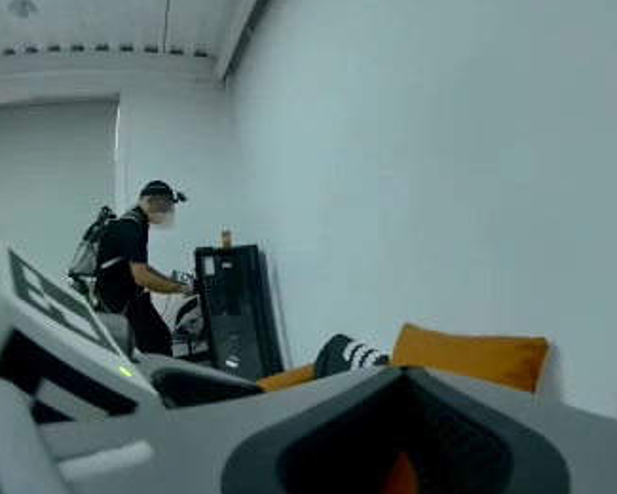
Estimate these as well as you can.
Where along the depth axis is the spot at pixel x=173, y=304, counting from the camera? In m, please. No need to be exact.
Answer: Roughly 2.62 metres from the viewpoint.
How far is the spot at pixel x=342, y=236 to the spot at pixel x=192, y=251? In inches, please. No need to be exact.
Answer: It's about 78 inches.
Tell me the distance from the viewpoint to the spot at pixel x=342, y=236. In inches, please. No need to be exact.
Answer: That's 42 inches.
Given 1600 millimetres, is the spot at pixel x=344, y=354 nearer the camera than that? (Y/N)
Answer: Y
